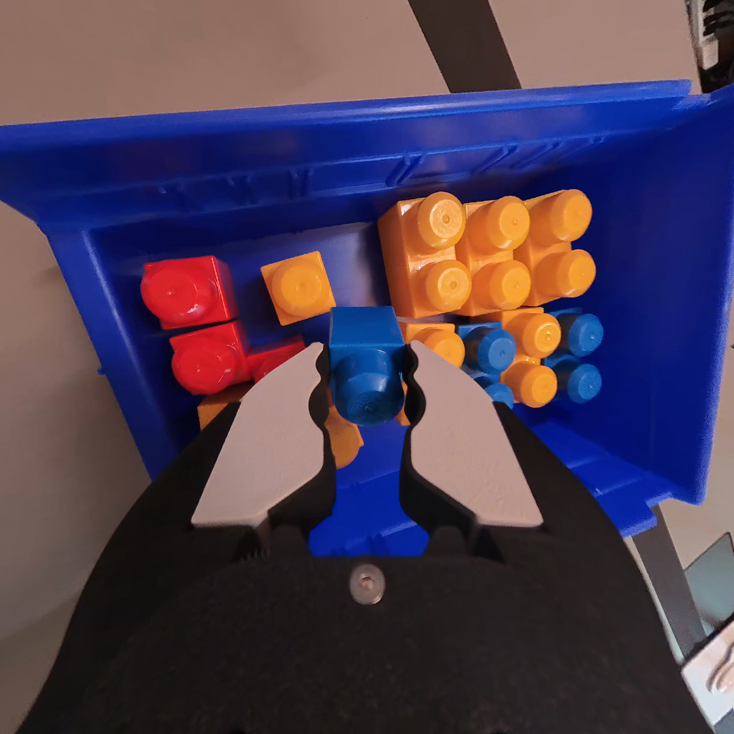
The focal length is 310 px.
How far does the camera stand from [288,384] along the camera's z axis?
101 millimetres

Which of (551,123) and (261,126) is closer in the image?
(261,126)

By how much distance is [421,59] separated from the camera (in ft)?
0.61

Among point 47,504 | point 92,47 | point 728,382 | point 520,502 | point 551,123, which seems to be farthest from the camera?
point 728,382

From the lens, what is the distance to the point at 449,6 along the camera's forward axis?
18.5 cm

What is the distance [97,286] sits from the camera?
13.1cm

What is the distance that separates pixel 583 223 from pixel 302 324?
173 millimetres

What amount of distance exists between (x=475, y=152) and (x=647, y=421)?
0.19 meters

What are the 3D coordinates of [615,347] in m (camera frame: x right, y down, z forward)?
(0.164, -0.013, 0.203)

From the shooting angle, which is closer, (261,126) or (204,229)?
(261,126)

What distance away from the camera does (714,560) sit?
1.373 feet

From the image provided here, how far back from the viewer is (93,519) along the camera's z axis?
19.8 cm

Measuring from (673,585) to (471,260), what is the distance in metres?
0.54

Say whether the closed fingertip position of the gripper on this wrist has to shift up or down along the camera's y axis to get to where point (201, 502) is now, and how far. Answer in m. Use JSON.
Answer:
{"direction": "down", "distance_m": 0.037}

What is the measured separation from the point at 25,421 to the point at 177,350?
12.4cm

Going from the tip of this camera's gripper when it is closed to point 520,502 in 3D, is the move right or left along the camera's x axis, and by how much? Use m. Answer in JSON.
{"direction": "right", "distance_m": 0.033}

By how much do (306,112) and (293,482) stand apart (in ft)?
0.34

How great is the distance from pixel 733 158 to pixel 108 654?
256mm

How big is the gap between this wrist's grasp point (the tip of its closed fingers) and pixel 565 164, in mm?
153

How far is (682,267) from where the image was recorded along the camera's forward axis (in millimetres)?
162

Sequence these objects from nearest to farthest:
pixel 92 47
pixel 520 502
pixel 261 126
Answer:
pixel 520 502 < pixel 261 126 < pixel 92 47

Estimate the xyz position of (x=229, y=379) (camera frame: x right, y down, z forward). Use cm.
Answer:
(-6.5, 0.6, 14.6)

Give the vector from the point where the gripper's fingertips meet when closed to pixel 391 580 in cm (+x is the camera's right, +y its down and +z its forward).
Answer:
(0.4, 4.3, -9.4)

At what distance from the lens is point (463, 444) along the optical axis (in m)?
0.08

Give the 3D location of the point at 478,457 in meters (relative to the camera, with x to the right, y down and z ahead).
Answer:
(0.027, 0.022, 0.076)

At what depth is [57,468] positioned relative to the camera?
0.613ft

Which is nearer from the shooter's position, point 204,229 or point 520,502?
point 520,502
